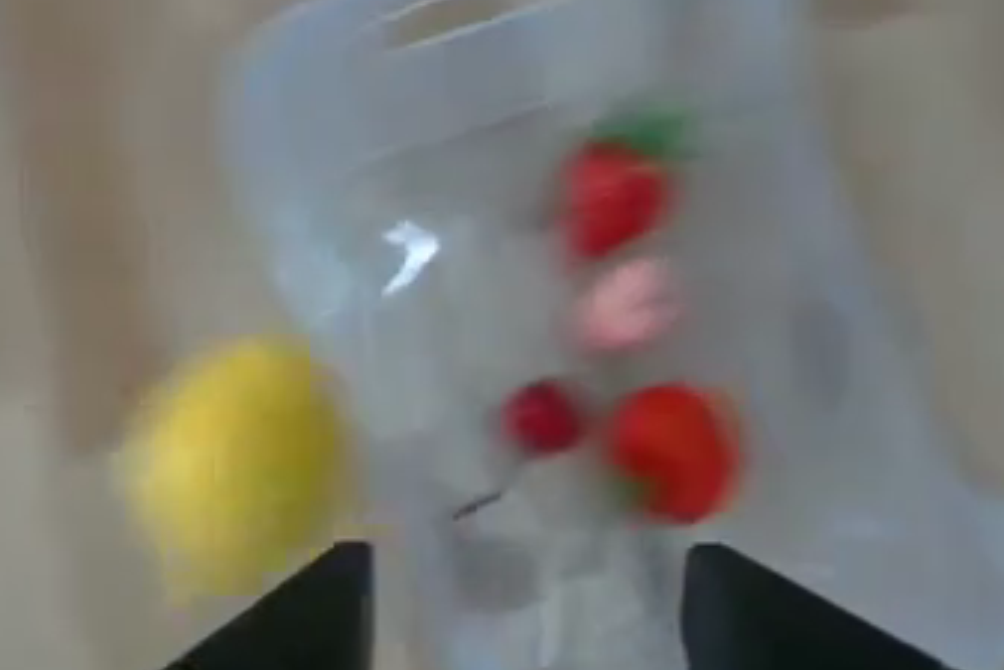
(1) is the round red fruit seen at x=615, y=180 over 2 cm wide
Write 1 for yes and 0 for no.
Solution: 1
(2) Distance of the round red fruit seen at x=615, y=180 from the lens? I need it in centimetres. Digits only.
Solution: 27
